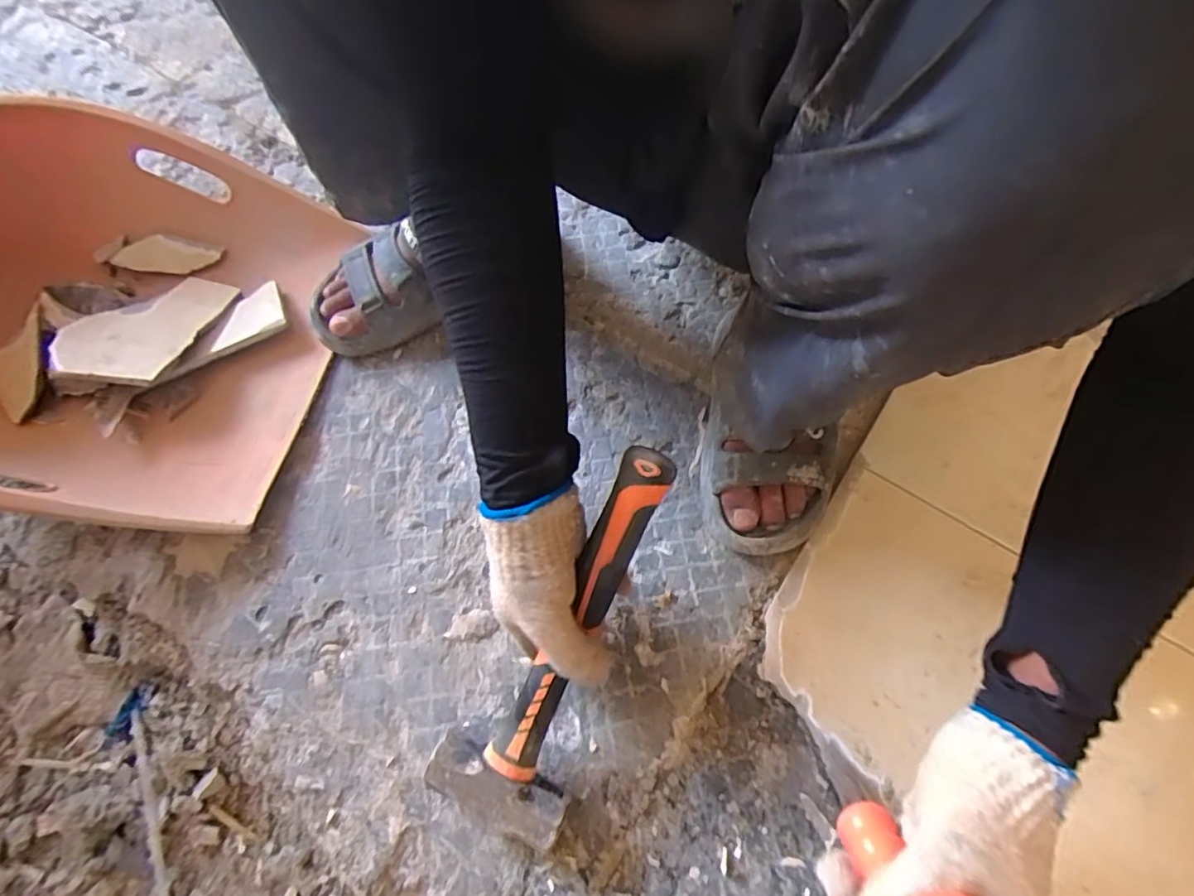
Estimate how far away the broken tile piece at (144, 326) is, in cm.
56.8
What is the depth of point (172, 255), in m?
0.631
